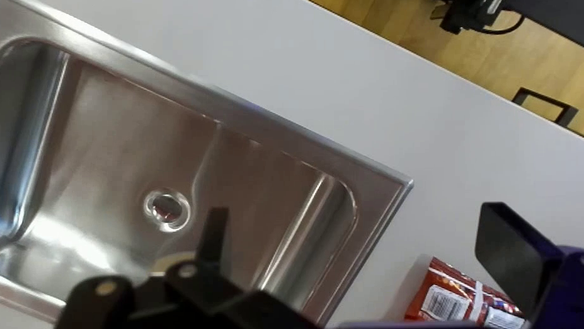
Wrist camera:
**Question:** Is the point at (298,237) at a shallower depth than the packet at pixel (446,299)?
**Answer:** No

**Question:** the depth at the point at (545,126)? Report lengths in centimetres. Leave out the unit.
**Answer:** 47.5

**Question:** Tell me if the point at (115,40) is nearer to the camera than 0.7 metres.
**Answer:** Yes

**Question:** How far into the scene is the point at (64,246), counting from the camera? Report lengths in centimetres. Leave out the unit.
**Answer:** 63.5

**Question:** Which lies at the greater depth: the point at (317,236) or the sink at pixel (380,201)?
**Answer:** point at (317,236)

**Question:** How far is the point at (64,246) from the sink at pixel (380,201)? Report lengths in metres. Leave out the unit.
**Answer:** 0.446

